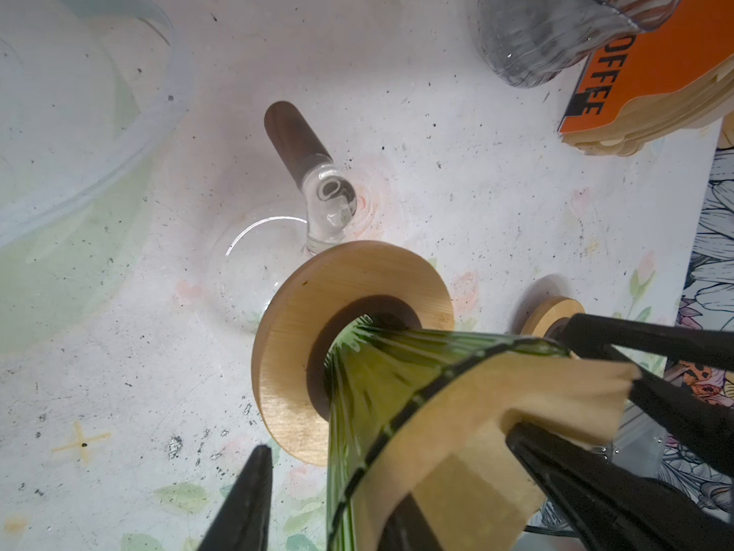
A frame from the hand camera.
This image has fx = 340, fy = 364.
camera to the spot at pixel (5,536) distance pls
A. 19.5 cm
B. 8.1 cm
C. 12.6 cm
A. 19.5 cm
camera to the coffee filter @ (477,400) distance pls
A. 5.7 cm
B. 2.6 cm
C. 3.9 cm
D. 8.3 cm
D. 8.3 cm
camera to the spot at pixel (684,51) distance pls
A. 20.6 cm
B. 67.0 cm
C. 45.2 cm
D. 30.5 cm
D. 30.5 cm
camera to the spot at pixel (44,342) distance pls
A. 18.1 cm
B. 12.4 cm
A. 18.1 cm
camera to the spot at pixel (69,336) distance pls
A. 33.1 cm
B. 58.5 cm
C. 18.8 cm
C. 18.8 cm
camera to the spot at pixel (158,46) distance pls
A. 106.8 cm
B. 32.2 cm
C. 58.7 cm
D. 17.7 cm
D. 17.7 cm
